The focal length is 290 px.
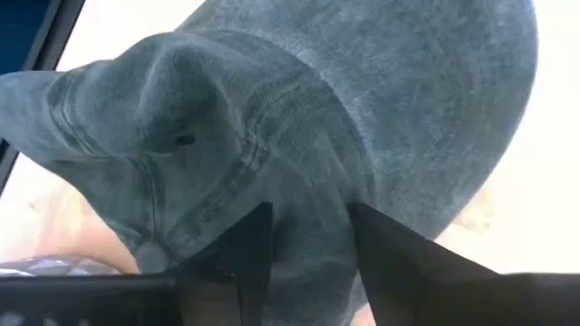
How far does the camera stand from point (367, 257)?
9.0 cm

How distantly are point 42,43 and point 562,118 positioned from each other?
265mm

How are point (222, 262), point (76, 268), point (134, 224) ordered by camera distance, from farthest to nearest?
point (76, 268), point (134, 224), point (222, 262)

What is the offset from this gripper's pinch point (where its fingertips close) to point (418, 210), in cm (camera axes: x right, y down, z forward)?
(4.1, 0.0, 0.9)

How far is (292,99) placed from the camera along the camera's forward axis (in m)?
0.098

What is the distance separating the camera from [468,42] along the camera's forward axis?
0.341ft

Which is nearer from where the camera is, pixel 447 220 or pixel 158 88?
pixel 158 88

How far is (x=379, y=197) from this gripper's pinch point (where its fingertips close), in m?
0.024

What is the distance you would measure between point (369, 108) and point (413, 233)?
0.047 m

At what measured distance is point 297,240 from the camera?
103 mm

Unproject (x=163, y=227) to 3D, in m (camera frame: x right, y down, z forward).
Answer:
(-0.051, 0.026, 0.119)

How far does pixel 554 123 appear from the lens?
5.06 inches

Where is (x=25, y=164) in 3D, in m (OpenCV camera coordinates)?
(-0.151, 0.000, 0.167)

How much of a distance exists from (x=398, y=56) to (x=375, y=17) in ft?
0.052

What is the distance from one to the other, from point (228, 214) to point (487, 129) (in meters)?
0.106

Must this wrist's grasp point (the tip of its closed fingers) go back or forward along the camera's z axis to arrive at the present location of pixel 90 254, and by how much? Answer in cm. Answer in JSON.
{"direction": "forward", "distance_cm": 5.0}

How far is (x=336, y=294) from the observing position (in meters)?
0.108

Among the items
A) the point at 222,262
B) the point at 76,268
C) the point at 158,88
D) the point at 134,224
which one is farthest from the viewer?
the point at 76,268

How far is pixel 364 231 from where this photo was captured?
0.090 metres

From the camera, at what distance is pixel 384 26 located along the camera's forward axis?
0.103 metres

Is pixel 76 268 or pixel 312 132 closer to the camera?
pixel 312 132

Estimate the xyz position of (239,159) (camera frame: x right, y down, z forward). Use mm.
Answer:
(-18, -2, 105)

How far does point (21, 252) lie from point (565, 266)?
0.275 m

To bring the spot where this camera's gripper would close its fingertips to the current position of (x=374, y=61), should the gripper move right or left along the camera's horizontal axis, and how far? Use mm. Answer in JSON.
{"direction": "right", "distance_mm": 20}

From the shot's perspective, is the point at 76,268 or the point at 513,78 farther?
the point at 76,268

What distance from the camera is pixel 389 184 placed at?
11.0 cm
